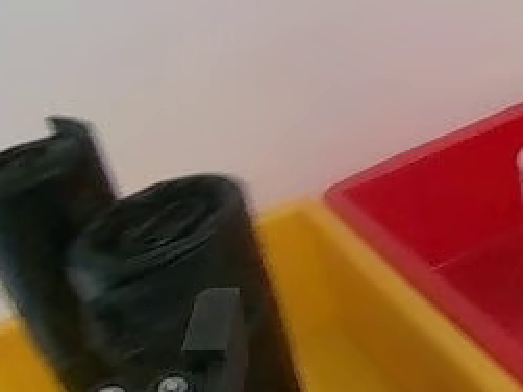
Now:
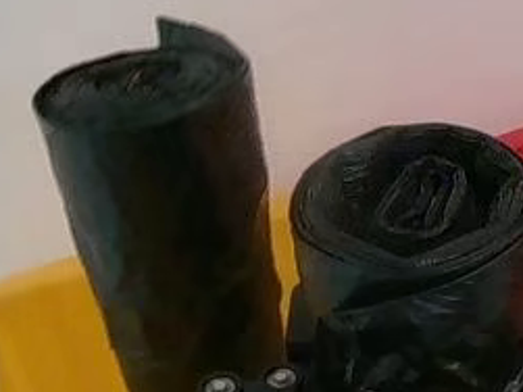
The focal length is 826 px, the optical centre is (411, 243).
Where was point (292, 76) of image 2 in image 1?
[216, 139]
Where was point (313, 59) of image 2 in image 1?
[231, 123]
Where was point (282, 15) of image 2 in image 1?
[197, 92]
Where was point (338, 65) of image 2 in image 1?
[253, 124]
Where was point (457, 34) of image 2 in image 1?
[353, 83]
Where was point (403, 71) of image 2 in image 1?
[311, 121]
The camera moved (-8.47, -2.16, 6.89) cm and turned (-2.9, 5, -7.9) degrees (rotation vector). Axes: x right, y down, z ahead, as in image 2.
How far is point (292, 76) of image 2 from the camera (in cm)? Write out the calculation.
In image 1: (216, 139)
Lens distortion: small
Corrected for the turn = (216, 139) rotated by (2.9, -5, 7.9) degrees = (156, 61)
Shift in x = 156 - 292 = -136 px
Pixels from centre = 156 - 411 = -255 px
Depth = (focal length × move right - pixels from centre × move ahead) / shift = (826 × (-8.47) - (-255) × 6.89) / (-136) = (-6996.22 - (-1756.95)) / (-136) = -5239.27 / (-136) = 38.5 cm
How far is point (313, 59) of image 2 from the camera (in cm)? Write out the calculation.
In image 1: (231, 123)
Lens distortion: small
Corrected for the turn = (231, 123) rotated by (2.9, -5, 7.9) degrees = (174, 47)
Shift in x = 174 - 313 = -139 px
Pixels from centre = 174 - 411 = -237 px
Depth = (focal length × move right - pixels from centre × move ahead) / shift = (826 × (-8.47) - (-237) × 6.89) / (-139) = (-6996.22 - (-1632.93)) / (-139) = -5363.29 / (-139) = 38.6 cm
